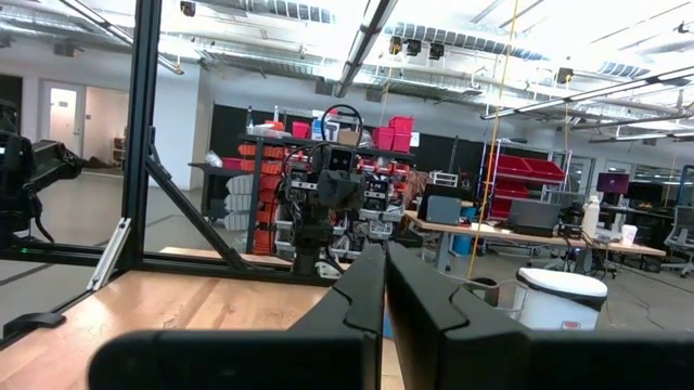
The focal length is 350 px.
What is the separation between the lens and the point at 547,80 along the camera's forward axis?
4.78 metres

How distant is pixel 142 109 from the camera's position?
2.201ft

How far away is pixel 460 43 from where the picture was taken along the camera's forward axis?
13.642ft

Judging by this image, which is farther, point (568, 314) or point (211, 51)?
point (211, 51)

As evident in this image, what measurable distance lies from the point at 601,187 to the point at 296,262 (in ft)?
18.31

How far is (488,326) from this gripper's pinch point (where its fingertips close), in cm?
5.4

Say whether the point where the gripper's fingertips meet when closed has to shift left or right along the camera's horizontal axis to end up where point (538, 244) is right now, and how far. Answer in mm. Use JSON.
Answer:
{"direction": "right", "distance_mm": 1277}

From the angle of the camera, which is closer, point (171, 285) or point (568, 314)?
point (171, 285)

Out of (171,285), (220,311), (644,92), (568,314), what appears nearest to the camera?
(220,311)

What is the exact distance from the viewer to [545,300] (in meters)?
1.88

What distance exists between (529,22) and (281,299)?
4.35 meters

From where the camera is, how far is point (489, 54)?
14.773 ft

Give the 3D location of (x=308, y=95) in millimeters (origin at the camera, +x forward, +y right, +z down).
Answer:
(5005, -581, -1437)

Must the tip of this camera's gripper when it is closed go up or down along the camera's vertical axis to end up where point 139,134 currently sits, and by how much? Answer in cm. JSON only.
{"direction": "up", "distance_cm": 13.8}

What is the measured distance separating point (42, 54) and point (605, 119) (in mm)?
7857

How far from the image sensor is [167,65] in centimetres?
479.2

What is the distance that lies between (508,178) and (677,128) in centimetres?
258.4

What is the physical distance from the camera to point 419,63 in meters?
4.59

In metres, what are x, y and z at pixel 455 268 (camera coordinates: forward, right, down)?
(3.684, 1.128, 0.760)

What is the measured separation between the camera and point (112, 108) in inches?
187.76

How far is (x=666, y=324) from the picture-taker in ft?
10.12

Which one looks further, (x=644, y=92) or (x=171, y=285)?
(x=644, y=92)

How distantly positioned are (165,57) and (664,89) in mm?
6743

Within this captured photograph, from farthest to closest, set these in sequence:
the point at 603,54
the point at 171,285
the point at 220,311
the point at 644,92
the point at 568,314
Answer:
the point at 644,92 > the point at 603,54 > the point at 568,314 > the point at 171,285 > the point at 220,311

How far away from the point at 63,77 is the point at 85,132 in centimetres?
76.8

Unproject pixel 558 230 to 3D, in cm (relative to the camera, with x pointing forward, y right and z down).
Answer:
(258.7, 156.4, 25.4)

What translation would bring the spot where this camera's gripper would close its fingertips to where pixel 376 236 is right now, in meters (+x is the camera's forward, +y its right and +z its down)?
(2.242, 0.175, 0.254)
